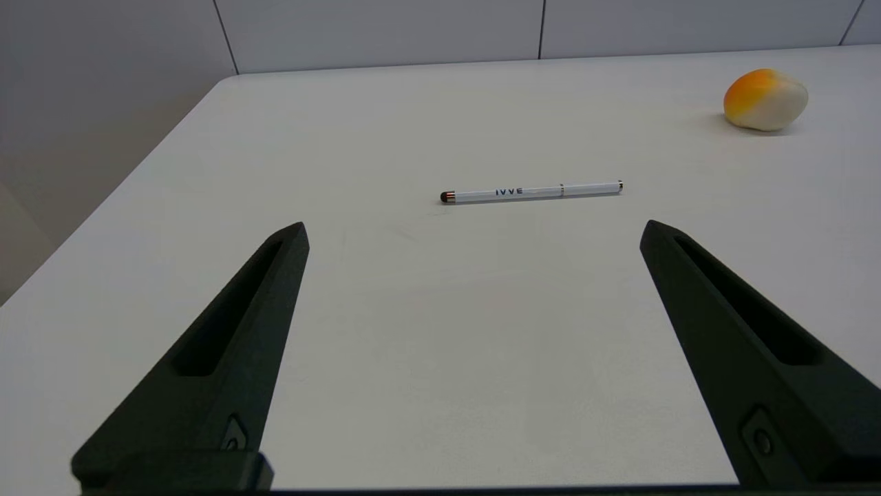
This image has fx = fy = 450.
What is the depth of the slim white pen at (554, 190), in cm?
34.9
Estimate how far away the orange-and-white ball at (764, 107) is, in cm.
39.8
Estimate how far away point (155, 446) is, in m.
0.06
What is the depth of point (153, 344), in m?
0.25
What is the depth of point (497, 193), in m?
0.34
